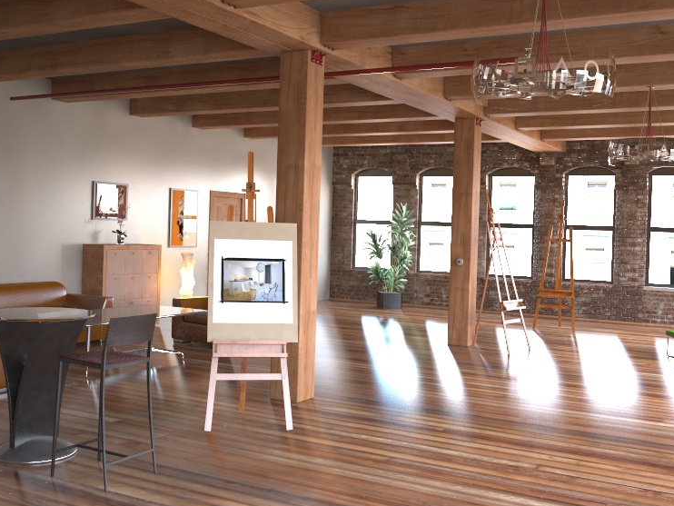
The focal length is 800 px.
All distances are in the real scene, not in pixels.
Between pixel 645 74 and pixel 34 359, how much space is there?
21.7 ft

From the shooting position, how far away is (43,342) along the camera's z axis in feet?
16.6

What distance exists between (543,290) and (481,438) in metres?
7.51

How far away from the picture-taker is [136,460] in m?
5.19

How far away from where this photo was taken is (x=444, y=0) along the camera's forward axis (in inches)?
250

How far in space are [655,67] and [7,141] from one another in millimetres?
7617

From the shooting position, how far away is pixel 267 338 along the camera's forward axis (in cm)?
619

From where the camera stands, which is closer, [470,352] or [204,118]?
[470,352]

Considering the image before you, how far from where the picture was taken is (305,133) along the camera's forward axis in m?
6.98

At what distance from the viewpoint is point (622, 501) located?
473cm

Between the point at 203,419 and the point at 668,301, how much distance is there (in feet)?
34.3

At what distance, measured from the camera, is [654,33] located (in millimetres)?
6986

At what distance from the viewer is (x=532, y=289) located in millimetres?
15355

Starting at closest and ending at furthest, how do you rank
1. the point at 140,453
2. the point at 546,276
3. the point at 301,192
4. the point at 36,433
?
1. the point at 140,453
2. the point at 36,433
3. the point at 301,192
4. the point at 546,276

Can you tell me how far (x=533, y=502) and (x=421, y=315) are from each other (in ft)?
33.1

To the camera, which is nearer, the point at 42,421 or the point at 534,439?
the point at 42,421

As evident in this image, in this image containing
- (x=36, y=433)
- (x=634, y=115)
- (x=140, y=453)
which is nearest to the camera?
(x=140, y=453)

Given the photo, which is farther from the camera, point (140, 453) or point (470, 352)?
point (470, 352)

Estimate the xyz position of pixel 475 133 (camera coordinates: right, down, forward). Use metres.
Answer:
(1.87, -1.62, 10.85)

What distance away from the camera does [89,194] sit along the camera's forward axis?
36.8 feet

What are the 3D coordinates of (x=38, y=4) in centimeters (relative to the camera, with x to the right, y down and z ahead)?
(-243, -203, 646)

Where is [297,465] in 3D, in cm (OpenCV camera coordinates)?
(-26, 137, 521)

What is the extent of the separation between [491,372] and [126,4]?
548 cm
